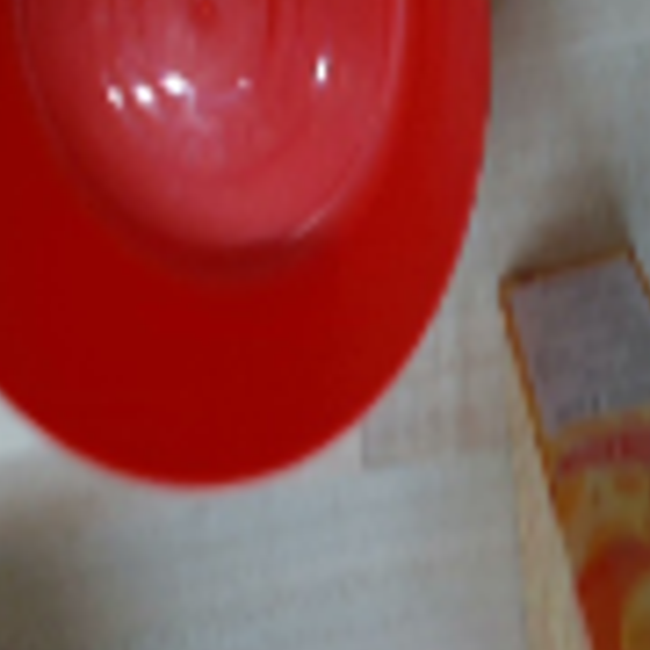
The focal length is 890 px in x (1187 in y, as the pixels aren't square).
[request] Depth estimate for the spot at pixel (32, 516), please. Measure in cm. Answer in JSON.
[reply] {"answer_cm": 22.9}
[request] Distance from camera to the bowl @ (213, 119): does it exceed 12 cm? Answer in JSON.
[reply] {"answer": true}
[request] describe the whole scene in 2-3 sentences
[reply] A glossy red dish with a wide rim and a lighter red, recessed center fills the upper left and runs out of frame. On the right, a boxy object with a grey panel and an orange, yellow and red pattern is partly cut off. Both are over a pale, light-toned surface, and the image is quite blurry.
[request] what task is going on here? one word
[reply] Unclear
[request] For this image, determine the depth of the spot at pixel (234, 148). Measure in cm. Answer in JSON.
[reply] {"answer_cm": 20.0}
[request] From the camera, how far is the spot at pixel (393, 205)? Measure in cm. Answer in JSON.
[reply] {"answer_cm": 18.8}
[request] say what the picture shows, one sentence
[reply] A blurry close-up of a shiny red dish on a pale surface, with part of a boxy orange and grey patterned object to the right.
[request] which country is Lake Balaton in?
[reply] Hungary
